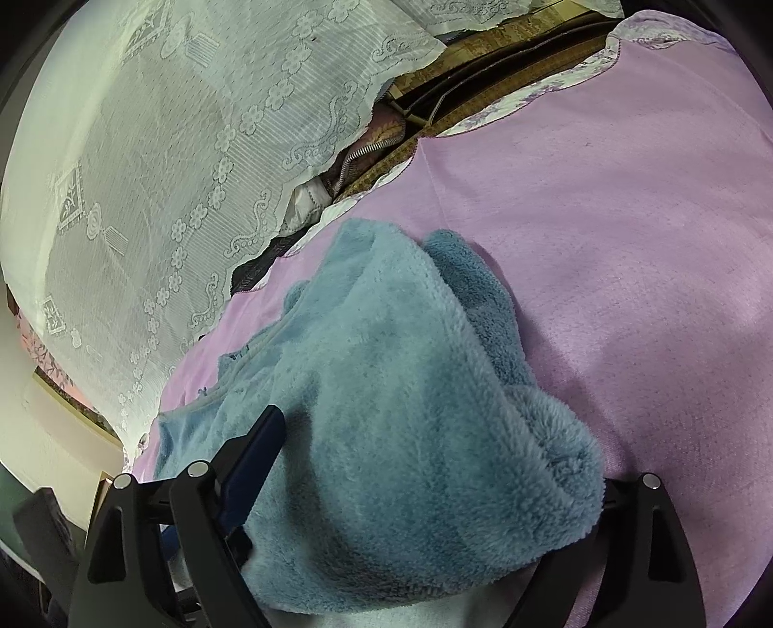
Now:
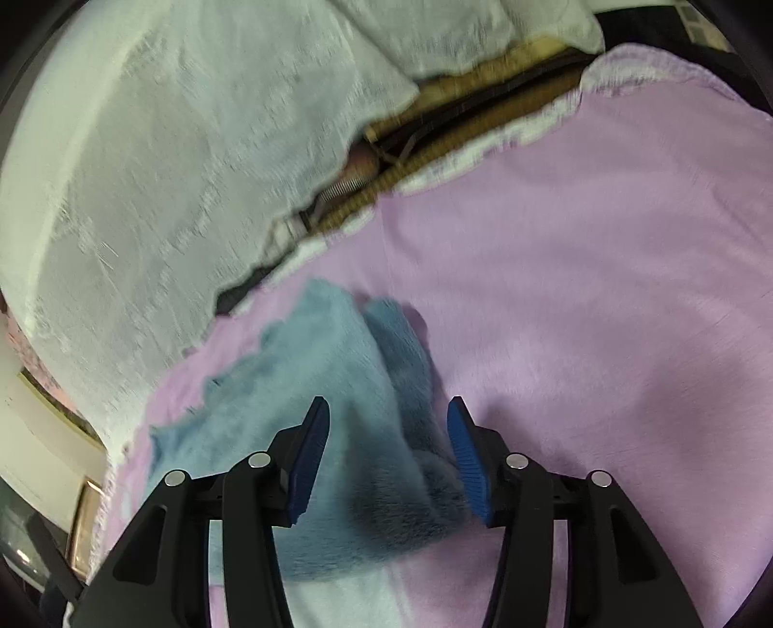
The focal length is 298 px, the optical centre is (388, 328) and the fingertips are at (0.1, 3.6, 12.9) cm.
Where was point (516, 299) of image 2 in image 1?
[604, 224]
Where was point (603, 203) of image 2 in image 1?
[664, 136]
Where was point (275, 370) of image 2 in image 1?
[304, 329]
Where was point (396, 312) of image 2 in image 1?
[459, 243]
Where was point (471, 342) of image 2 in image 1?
[565, 270]
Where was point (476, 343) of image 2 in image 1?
[571, 271]
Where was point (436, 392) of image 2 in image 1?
[527, 337]
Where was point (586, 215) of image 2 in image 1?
[652, 146]
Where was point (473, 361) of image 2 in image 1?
[575, 291]
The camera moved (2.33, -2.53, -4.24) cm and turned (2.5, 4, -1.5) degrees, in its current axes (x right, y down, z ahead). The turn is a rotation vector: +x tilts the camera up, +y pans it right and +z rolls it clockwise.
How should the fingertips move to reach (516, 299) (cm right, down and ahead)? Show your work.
Match in image 1: (604, 224)
Lens distortion: too large to triangulate
Estimated depth ≈ 15.8 cm
Right of the camera ≈ 7.3 cm
Down from the camera ≈ -1.7 cm
Offset = (right, down, depth) − fingertips = (7.3, -1.7, 15.8) − (0.1, 3.6, 12.9) = (7.2, -5.3, 2.9) cm
If I closed now, would that point be between the fingertips? no
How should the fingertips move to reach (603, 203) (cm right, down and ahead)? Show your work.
Match in image 1: (664, 136)
Lens distortion: too large to triangulate
Estimated depth ≈ 14.4 cm
Right of the camera ≈ 14.0 cm
Down from the camera ≈ -8.2 cm
Offset = (right, down, depth) − fingertips = (14.0, -8.2, 14.4) − (0.1, 3.6, 12.9) = (13.9, -11.8, 1.5) cm
If I closed now, would that point be between the fingertips? no
